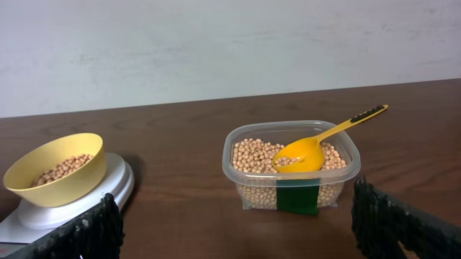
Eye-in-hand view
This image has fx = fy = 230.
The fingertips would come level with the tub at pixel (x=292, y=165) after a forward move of 16.3 centimeters.
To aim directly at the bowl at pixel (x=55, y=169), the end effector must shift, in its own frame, down.
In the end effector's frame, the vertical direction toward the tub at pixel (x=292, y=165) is down.
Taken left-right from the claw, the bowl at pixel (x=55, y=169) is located 25.8 centimeters to the left.
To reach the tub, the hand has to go right.
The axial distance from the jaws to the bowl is 21.3 centimeters.
